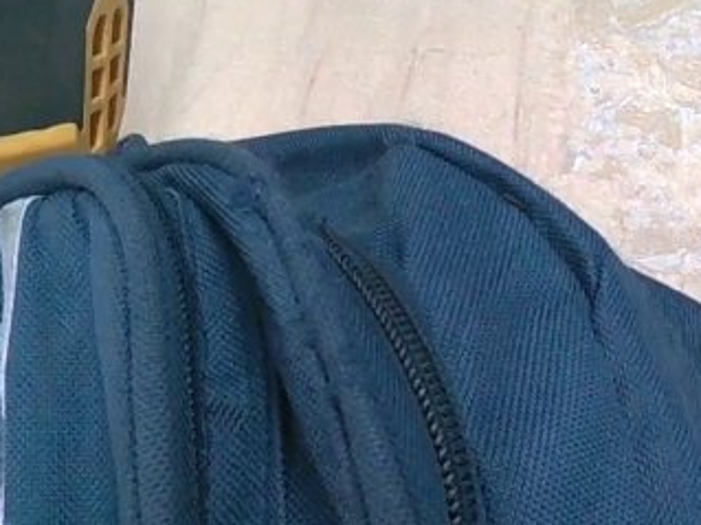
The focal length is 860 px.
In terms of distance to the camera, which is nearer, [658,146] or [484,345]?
[484,345]

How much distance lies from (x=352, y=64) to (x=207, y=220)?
0.848 ft

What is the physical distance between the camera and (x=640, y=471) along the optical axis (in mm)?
103

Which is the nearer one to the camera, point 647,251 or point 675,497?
point 675,497

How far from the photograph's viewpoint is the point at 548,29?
0.335 meters

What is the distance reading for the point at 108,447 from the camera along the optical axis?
0.113m

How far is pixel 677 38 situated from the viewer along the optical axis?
1.013 feet

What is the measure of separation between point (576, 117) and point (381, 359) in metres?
0.229

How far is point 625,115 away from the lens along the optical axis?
0.303 meters

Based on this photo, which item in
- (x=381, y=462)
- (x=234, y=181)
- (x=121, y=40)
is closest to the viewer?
(x=381, y=462)

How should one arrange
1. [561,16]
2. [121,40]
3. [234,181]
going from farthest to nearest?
[561,16], [121,40], [234,181]

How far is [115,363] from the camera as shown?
0.113 m

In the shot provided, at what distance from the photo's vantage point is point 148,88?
414 millimetres

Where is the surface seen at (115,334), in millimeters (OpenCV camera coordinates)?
(-30, 10, 114)

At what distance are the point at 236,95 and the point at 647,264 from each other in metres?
0.199

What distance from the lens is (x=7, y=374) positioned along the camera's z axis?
122 mm

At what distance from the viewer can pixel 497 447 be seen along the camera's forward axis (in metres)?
0.104

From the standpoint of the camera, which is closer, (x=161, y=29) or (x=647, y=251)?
(x=647, y=251)

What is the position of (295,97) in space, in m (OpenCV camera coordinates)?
(-0.022, -0.068, 0.374)

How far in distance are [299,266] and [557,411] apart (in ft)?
0.123

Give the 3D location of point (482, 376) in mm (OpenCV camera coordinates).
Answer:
(17, 15, 110)

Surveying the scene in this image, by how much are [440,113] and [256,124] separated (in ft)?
0.273

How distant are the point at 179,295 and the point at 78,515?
3.1 cm
